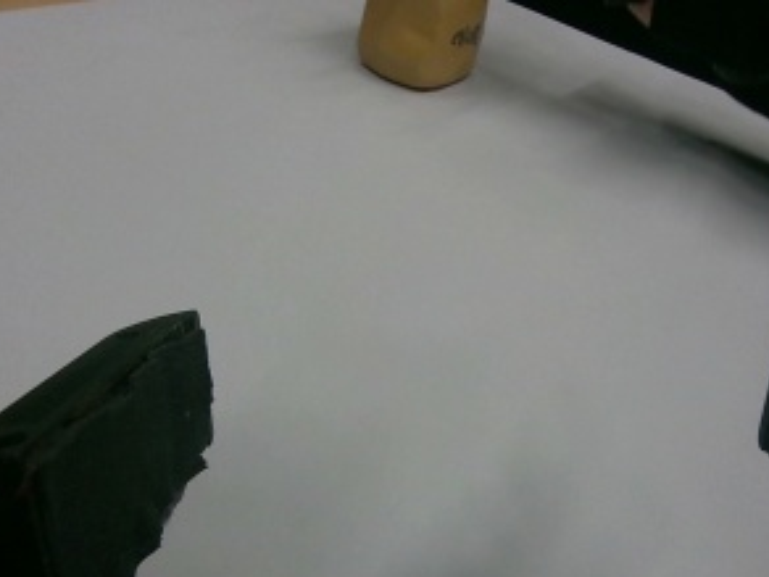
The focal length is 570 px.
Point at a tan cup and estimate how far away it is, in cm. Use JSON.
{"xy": [417, 32], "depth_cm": 33.8}
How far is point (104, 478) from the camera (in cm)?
6.6
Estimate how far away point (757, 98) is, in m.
0.342
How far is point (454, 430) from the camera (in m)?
0.184
